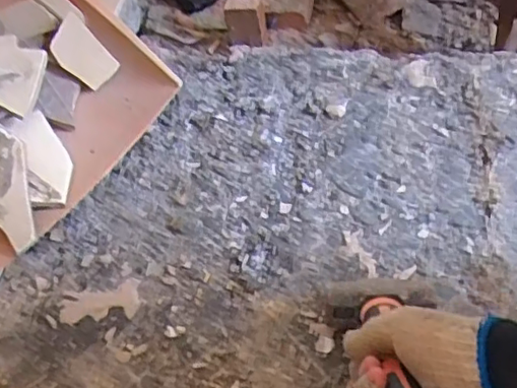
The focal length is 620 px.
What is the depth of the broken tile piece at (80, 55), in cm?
79.9
